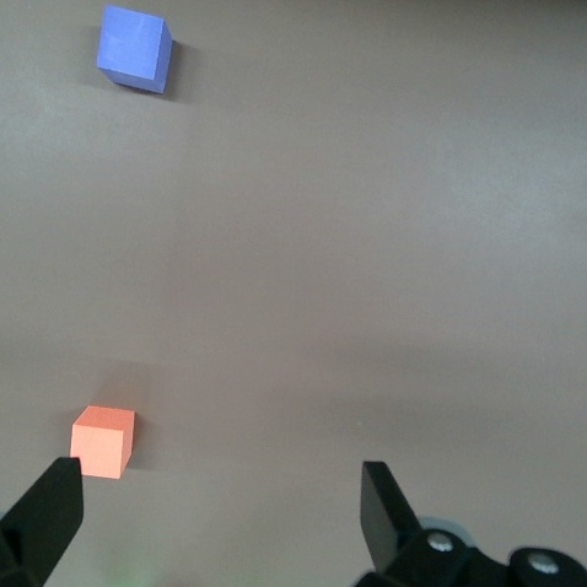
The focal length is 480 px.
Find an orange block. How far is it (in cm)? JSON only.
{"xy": [102, 432], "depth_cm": 55.5}
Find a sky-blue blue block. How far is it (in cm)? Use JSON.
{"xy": [135, 43], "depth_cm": 48.1}
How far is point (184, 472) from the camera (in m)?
0.632
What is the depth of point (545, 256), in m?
0.593
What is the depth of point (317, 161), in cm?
56.3
